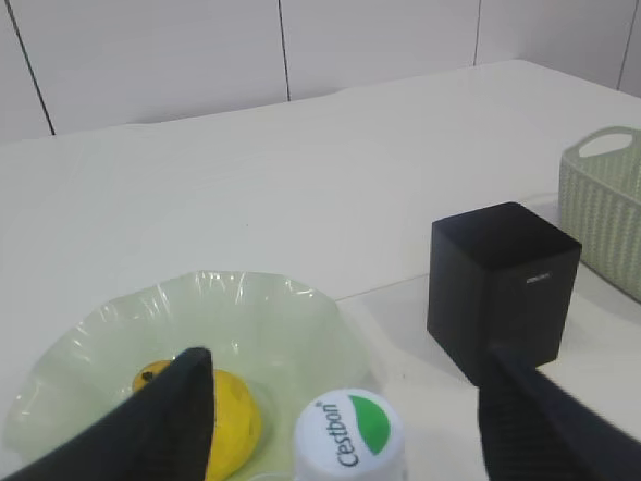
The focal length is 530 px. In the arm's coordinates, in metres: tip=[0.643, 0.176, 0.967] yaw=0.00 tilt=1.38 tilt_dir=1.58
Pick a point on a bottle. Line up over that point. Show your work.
Bottle: at (350, 470)
Spot straight below the gripper: (347, 475)
Offset right in the picture: about 0.001 m
Offset up in the picture: about 0.001 m
Picture right, in the arm's axes = (cos(yaw), sin(yaw)) = (cos(0.00), sin(0.00)) = (1.000, 0.000)
Picture up, in the arm's axes = (-sin(yaw), cos(yaw)) = (0.000, 1.000)
Move = offset right * picture right + offset up * picture up = 0.001 * (1.000, 0.000) + 0.001 * (0.000, 1.000) = (0.001, 0.001) m
Target = tip + move = (0.643, 0.176) + (0.001, 0.001) = (0.644, 0.177) m
Length of the move = sqrt(0.001^2 + 0.001^2) = 0.001 m
Lined up before the move (within 0.02 m)? 0.001 < 0.02, so yes
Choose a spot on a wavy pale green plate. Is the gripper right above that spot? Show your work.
Wavy pale green plate: at (271, 331)
Spot straight below the gripper: (347, 475)
Offset right in the picture: about -0.058 m
Offset up in the picture: about 0.233 m
Picture right, in the arm's axes = (cos(yaw), sin(yaw)) = (cos(0.00), sin(0.00)) = (1.000, 0.000)
Picture up, in the arm's axes = (-sin(yaw), cos(yaw)) = (0.000, 1.000)
Move = offset right * picture right + offset up * picture up = -0.058 * (1.000, 0.000) + 0.233 * (0.000, 1.000) = (-0.058, 0.233) m
Target = tip + move = (0.643, 0.176) + (-0.058, 0.233) = (0.585, 0.409) m
Length of the move = sqrt((-0.058)^2 + 0.233^2) = 0.240 m
Lined up (within 0.02 m)? 0.240 >= 0.02, so no
